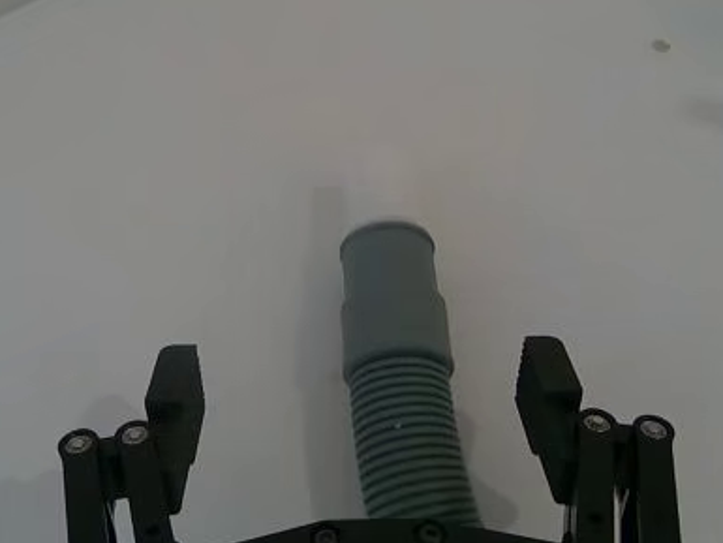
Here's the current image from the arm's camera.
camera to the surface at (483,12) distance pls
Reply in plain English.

Close to 0.282 m.

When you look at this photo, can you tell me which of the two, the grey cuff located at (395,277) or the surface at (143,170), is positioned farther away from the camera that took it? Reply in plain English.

My answer is the surface at (143,170).

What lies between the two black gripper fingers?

A grey ribbed hose

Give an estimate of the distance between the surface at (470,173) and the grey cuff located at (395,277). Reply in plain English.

It comes to 0.068 m.

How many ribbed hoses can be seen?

One

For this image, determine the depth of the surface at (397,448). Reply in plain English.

Its depth is about 0.155 m.

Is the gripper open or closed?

Open

